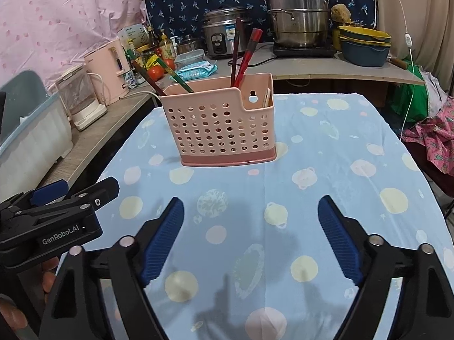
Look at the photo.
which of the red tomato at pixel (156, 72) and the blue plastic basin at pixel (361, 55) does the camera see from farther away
The red tomato
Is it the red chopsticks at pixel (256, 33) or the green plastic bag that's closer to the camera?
The red chopsticks
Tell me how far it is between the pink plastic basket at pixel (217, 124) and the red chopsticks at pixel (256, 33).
158 mm
